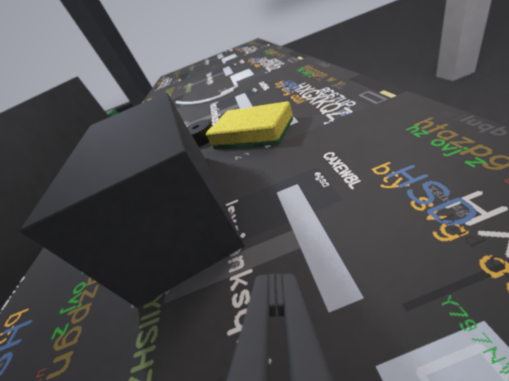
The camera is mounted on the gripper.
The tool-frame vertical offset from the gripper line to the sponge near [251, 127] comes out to 7.5 cm up.
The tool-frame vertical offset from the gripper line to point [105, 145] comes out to 5.7 cm up.
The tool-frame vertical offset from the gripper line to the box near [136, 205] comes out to 2.4 cm up.
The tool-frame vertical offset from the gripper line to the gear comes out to 7.0 cm up.
